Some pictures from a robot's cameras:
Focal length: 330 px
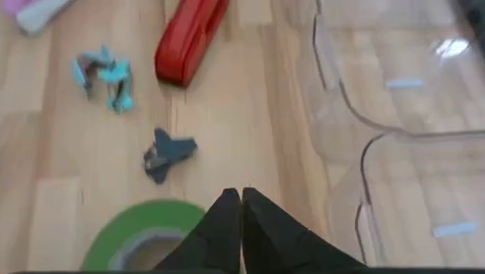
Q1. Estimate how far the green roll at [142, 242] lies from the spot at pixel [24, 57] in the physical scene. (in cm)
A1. 27.4

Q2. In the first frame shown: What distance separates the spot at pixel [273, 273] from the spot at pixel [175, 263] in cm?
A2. 2.3

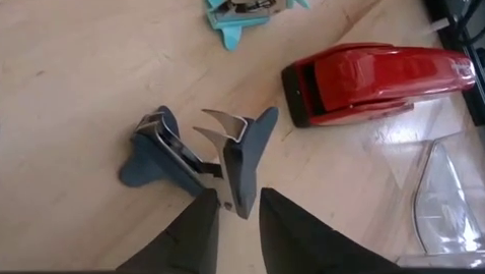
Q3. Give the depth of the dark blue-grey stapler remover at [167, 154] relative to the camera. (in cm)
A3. 12.0

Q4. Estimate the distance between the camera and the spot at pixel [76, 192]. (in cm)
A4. 10.5

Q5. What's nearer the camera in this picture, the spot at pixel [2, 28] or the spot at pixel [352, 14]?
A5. spot at pixel [2, 28]

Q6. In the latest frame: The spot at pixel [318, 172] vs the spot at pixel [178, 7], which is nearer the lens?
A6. spot at pixel [178, 7]

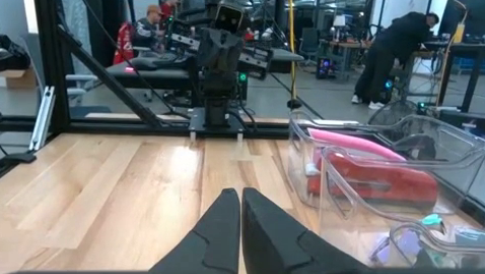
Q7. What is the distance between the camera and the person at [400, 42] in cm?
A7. 389.9

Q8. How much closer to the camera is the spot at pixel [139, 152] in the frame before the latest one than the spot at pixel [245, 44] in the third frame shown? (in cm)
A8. 46.4

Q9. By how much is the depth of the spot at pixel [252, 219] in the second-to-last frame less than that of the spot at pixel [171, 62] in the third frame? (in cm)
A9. 120.5

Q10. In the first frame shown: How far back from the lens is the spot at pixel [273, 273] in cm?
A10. 7.0

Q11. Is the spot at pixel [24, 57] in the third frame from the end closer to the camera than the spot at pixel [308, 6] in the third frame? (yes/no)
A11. Yes

